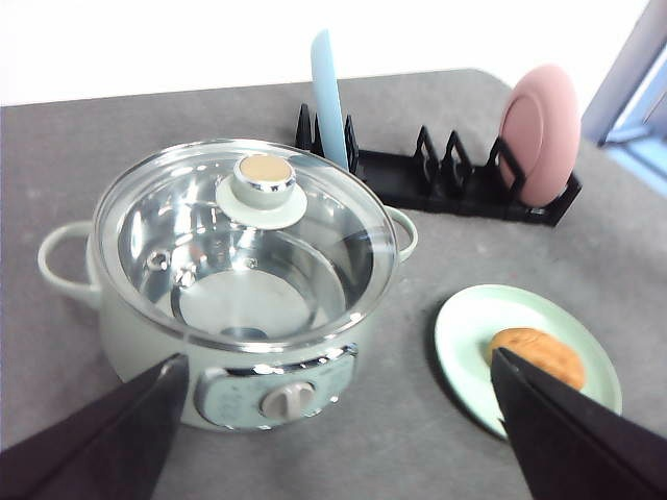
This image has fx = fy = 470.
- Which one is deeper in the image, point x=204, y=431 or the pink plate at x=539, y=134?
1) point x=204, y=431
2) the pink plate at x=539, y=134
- 2)
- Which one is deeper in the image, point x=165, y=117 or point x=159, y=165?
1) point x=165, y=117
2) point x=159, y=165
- 1)
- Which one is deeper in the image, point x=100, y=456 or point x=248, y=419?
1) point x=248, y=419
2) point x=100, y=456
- 1)
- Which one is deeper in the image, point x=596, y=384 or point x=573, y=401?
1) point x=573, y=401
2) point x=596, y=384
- 2)
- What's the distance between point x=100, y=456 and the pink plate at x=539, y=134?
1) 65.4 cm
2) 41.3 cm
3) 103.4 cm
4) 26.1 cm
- 1)
